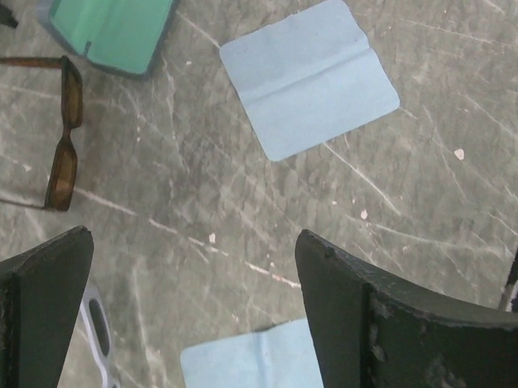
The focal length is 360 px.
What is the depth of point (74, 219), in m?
0.35
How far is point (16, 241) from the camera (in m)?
0.35
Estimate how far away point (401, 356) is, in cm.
6.8
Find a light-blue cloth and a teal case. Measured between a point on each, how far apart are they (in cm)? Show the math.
Light-blue cloth: at (306, 73), depth ≈ 35.2 cm
Teal case: at (108, 24), depth ≈ 36.3 cm
Difference in the image plane ≈ 20.6 cm
Depth difference = 36.3 - 35.2 = 1.1 cm
Distance = sqrt(difference in the image plane^2 + depth difference^2) = sqrt(20.6^2 + 1.1^2) = 20.6 cm
